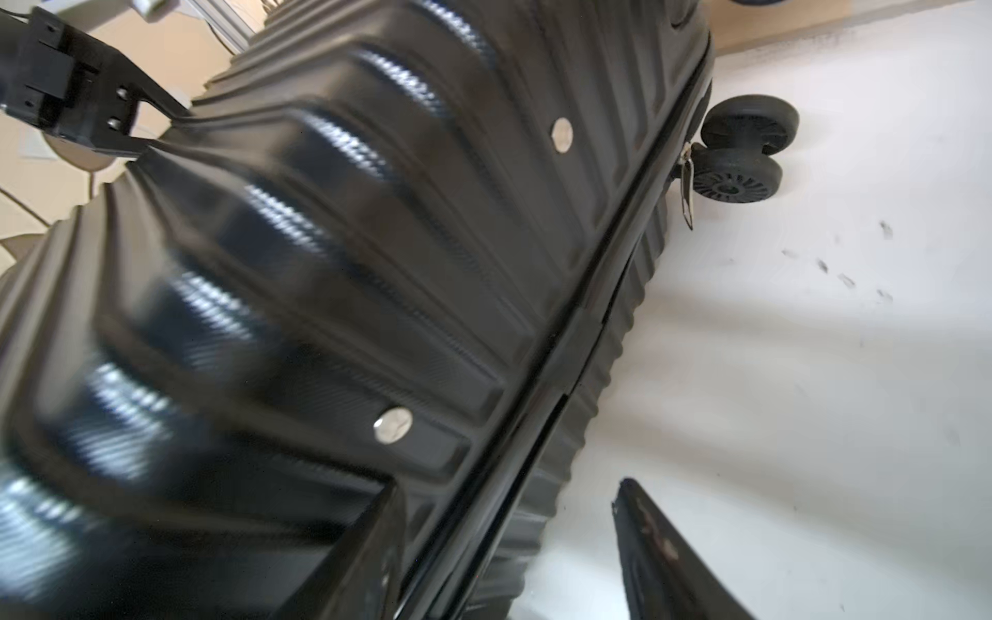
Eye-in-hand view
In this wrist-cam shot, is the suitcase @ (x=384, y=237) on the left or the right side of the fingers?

left

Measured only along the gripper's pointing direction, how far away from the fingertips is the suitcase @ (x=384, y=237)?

approximately 2.0cm

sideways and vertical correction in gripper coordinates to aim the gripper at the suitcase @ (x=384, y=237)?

2.9cm to the left, 6.4cm up

